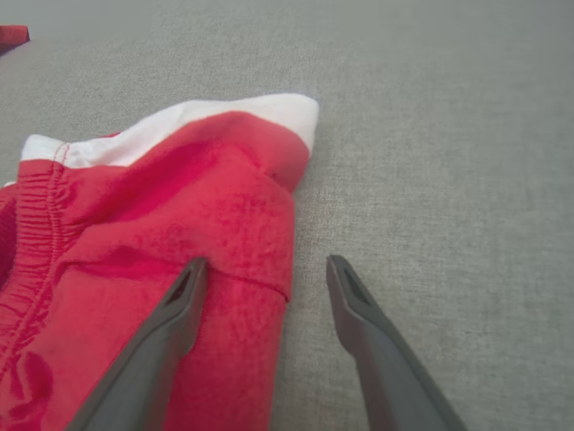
Depth of pixel (403, 63) from the viewer?
Options: 0.385m | 0.154m | 0.244m | 0.608m
0.154m
What's the camera depth reading for pixel (244, 361)?
Options: 0.093m | 0.012m | 0.047m | 0.023m
0.093m
By how much does the camera's distance to pixel (299, 190) exceed its distance to pixel (278, 334)?
Options: 0.048m | 0.079m | 0.018m | 0.030m
0.030m
Pixel (332, 245) vs pixel (252, 325): is the first one farther from the camera?
Options: No | Yes
Yes
Pixel (146, 109) is how far from the camera?
Options: 0.304m | 0.183m | 0.110m
0.183m
